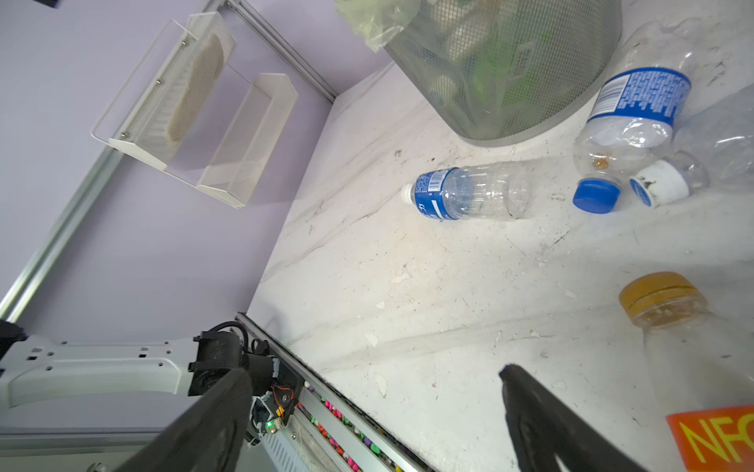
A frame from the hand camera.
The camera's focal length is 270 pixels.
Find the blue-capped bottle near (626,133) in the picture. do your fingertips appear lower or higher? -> Lower
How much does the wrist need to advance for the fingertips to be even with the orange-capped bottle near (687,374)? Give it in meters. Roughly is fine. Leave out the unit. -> 0.06
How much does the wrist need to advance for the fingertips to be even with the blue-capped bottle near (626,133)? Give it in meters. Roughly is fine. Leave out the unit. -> 0.17
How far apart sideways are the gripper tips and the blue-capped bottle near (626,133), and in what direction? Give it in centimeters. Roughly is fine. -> right by 22
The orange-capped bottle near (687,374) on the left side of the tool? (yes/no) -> No
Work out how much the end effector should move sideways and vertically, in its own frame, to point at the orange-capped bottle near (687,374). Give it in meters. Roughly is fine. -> right by 0.22 / down by 0.08
